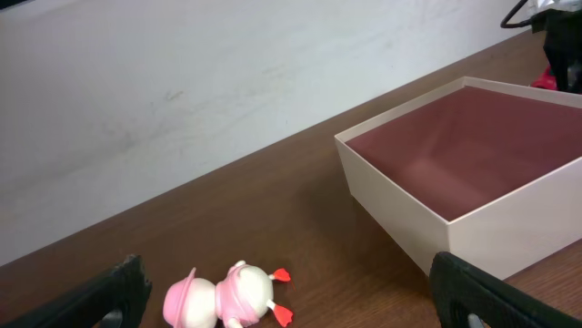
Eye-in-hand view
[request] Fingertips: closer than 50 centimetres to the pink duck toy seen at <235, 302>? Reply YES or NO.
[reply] YES
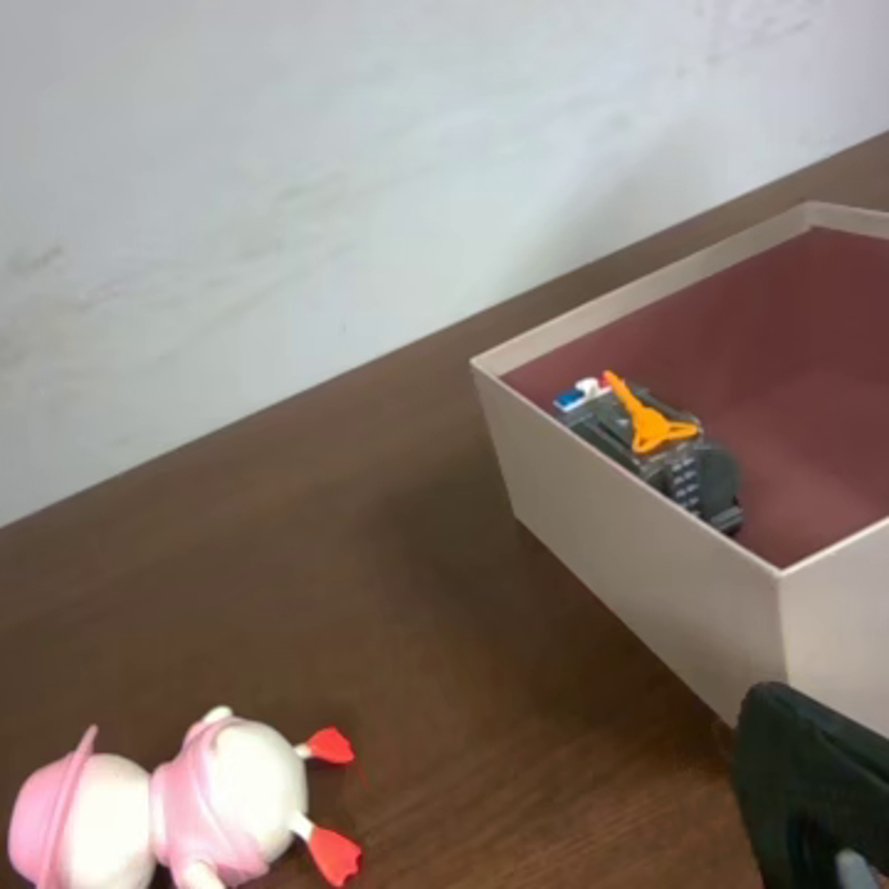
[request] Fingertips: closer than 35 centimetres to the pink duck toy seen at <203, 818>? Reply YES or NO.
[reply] YES
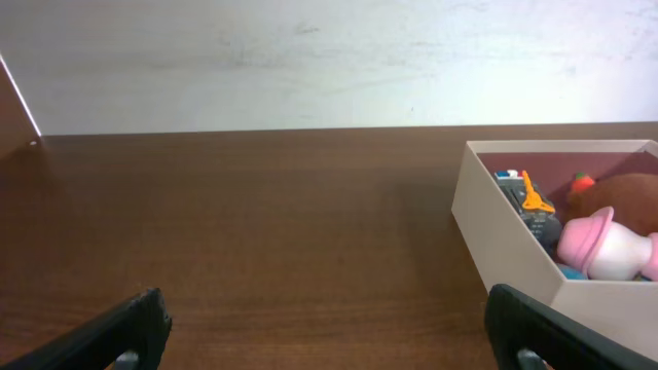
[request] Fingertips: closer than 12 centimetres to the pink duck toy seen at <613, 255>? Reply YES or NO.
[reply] NO
